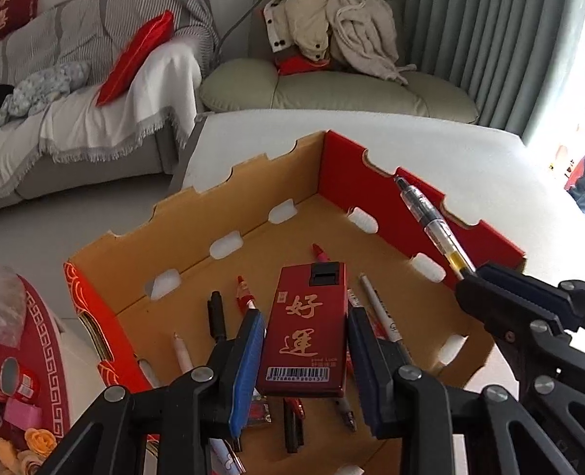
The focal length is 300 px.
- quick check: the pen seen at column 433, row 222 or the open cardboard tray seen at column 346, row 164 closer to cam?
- The pen.
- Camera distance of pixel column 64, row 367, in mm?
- 363 millimetres.
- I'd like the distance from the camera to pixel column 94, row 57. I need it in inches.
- 40.3 inches.
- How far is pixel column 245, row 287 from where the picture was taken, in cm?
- 26.7 centimetres.
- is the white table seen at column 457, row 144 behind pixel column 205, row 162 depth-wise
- Yes.
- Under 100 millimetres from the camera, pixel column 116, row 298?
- No.
